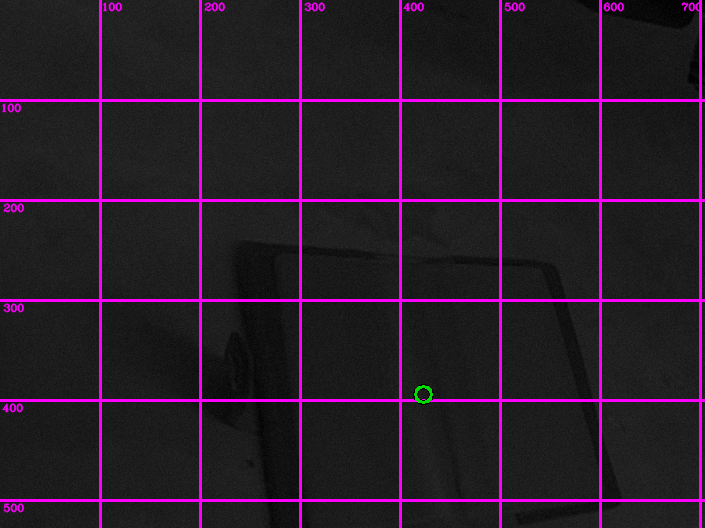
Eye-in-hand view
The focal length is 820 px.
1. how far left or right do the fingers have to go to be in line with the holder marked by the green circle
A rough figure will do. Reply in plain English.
Something like 41 mm to the right.
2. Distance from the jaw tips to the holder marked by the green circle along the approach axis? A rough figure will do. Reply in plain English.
About 165 mm along the axis.
